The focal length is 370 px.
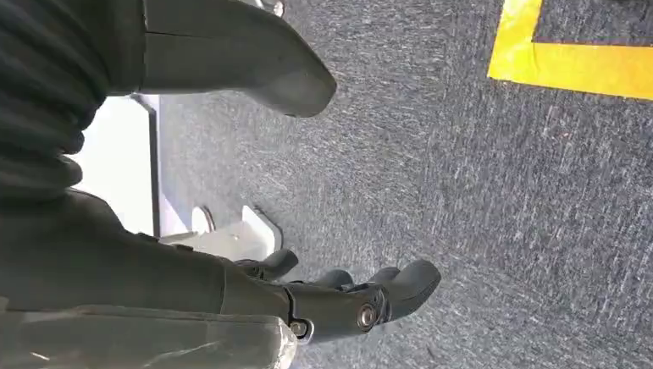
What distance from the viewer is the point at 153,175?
8.745ft

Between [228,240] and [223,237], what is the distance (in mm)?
28

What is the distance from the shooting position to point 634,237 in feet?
1.417

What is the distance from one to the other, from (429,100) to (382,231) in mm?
301

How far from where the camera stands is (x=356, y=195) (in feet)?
2.837

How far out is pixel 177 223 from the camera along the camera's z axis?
237.5cm

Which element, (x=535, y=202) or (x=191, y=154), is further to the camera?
(x=191, y=154)

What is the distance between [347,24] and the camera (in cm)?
82.3

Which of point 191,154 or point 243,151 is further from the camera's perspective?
point 191,154

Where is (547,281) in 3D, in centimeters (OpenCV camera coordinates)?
(32.3, 14.2, 52.2)

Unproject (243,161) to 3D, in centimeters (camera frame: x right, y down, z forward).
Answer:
(-31.0, -8.7, 138.2)

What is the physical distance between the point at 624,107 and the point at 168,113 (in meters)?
2.228

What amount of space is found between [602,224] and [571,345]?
0.184m

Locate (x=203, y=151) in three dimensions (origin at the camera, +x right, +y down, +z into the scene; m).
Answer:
(-0.584, -0.160, 1.760)

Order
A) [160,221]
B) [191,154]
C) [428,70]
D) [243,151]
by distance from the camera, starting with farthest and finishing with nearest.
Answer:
[160,221], [191,154], [243,151], [428,70]

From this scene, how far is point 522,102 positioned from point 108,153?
2.637 metres

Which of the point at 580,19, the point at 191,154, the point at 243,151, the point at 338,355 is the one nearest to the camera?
the point at 580,19

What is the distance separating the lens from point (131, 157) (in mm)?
2571

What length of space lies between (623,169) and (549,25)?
212 millimetres

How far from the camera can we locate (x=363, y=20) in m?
0.779

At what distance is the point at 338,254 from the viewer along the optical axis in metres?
0.951

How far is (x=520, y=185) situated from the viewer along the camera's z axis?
54.0 cm

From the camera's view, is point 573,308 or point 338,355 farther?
point 338,355
